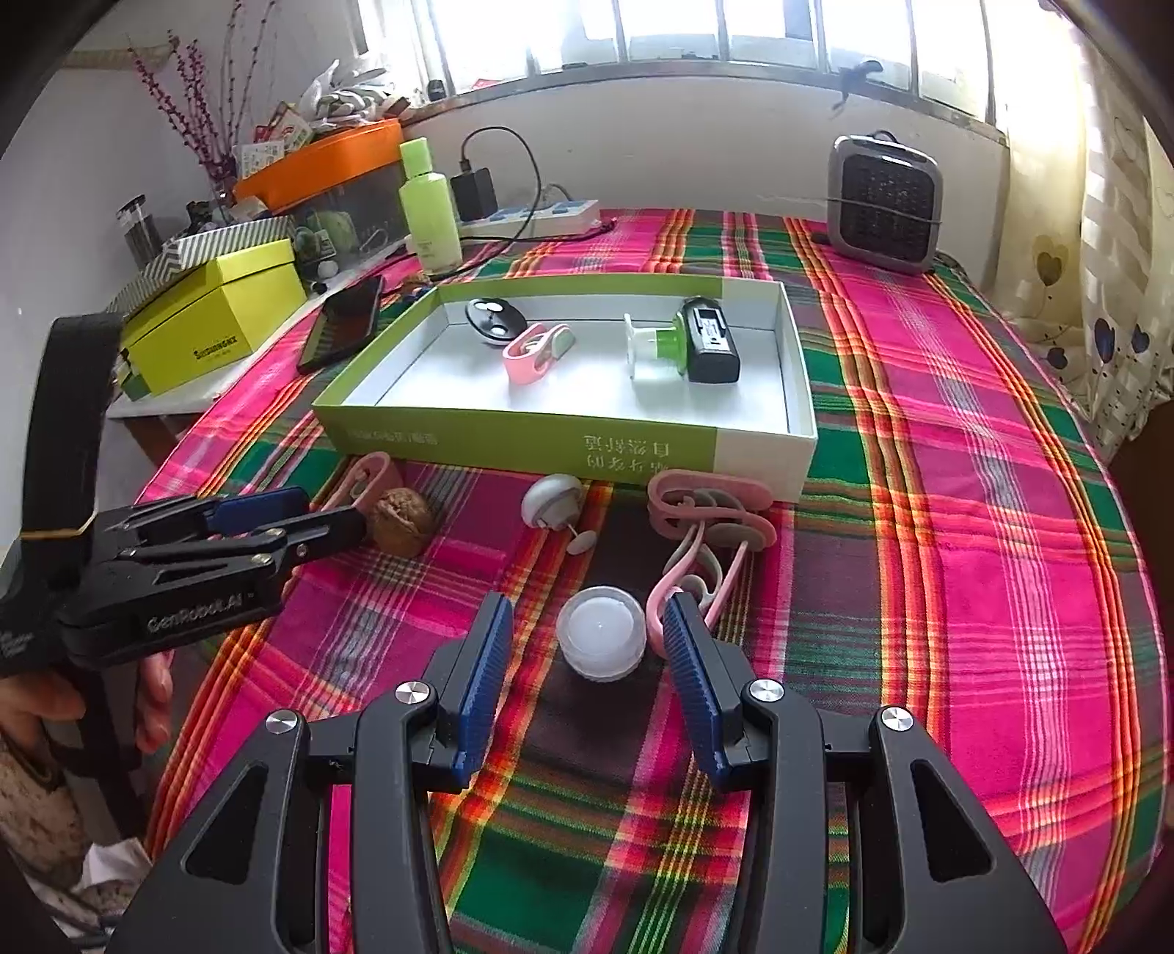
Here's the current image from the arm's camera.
Hey, how would you shift the black block @ 709,341 so it ends up where the white cap @ 602,635 is? Use the camera's left/right, up/down and forward/back.
A: left by 2.3 inches / up by 4.8 inches / back by 3.4 inches B: right by 2.3 inches / down by 4.8 inches / back by 3.4 inches C: left by 2.3 inches / down by 4.8 inches / back by 3.4 inches D: right by 2.3 inches / up by 4.8 inches / back by 3.4 inches
C
Looking at the gripper camera image, is the white cap @ 602,635 narrower than 0.49 inches?
A: Yes B: No
B
